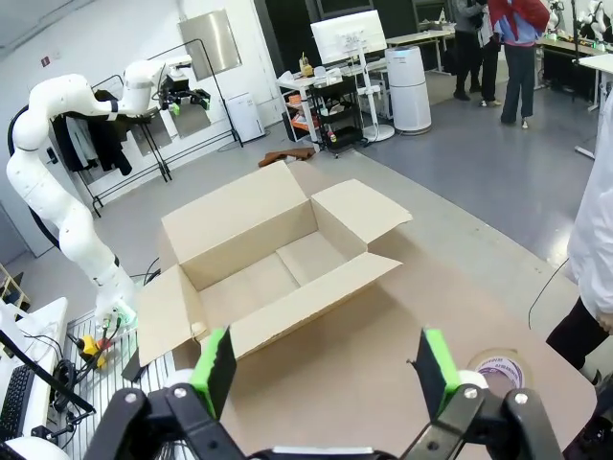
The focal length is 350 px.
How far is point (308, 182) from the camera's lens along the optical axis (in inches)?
43.29

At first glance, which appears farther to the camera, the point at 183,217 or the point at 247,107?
the point at 247,107

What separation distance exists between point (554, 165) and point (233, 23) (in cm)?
387.8

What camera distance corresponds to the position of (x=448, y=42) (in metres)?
4.496

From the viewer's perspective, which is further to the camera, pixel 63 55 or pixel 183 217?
pixel 63 55

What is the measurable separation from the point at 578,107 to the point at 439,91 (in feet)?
6.435

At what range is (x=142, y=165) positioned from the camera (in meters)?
4.027

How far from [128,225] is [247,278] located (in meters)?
3.072

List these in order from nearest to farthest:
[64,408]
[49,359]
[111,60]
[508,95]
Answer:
1. [64,408]
2. [49,359]
3. [508,95]
4. [111,60]

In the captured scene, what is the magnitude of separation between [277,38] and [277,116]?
108.5cm

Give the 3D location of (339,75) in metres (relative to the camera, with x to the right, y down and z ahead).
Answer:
(0.311, -1.560, 3.025)

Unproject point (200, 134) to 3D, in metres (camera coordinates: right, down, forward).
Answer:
(-1.386, -1.348, 4.186)

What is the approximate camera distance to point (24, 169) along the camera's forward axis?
663 mm

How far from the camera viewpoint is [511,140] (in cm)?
275.7

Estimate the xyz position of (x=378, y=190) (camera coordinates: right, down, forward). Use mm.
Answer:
(559, -373, 2616)

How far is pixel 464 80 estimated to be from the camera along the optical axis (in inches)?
149.41

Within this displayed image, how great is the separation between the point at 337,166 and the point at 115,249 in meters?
2.291

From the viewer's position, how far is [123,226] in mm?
3329

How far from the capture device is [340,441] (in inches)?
17.87

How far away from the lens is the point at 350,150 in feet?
10.847

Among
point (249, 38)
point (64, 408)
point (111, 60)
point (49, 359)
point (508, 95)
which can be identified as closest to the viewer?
point (64, 408)

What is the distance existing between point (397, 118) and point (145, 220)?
9.192 ft

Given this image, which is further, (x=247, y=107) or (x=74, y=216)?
(x=247, y=107)
